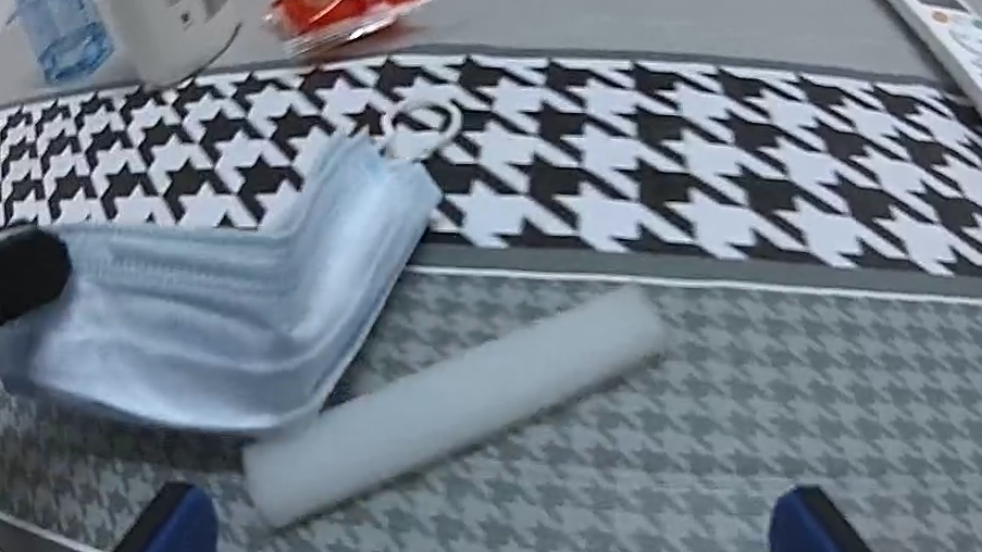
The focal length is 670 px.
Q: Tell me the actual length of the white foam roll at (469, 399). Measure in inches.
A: Approximately 4.2 in
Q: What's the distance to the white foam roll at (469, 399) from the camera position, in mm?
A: Approximately 154 mm
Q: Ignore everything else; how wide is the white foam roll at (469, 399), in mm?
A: Approximately 21 mm
